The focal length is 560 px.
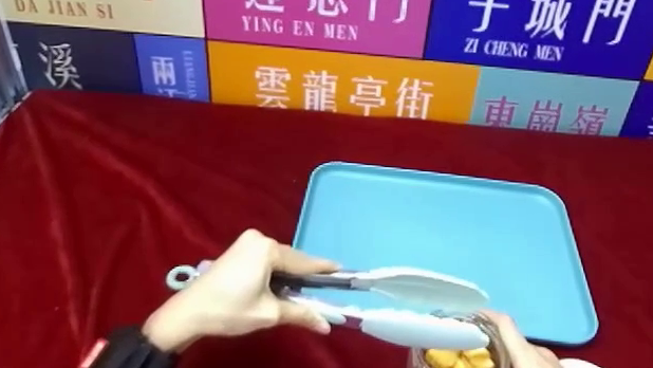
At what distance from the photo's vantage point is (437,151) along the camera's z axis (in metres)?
0.724

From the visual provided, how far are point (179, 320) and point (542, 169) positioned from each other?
19.59 inches

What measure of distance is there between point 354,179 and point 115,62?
0.395 m

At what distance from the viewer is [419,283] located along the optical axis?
441 millimetres

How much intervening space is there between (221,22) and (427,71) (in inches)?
11.39

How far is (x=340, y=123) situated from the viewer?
77.7 centimetres

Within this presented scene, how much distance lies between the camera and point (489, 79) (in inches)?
30.03

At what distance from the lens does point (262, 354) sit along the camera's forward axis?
49.8cm

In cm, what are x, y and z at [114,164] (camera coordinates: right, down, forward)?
(-25.0, -2.4, 67.8)

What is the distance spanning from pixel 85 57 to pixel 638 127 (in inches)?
31.43

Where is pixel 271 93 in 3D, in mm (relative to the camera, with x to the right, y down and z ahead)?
(-78, -130, 801)

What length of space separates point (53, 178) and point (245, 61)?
28.4 cm

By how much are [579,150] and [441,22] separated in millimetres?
258

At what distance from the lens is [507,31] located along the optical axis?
0.709 meters

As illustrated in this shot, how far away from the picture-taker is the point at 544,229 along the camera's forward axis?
607mm

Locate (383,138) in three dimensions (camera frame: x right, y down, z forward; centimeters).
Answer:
(7.7, -6.2, 74.7)

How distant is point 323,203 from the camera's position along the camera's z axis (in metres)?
0.627

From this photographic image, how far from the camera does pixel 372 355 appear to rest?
1.653 ft
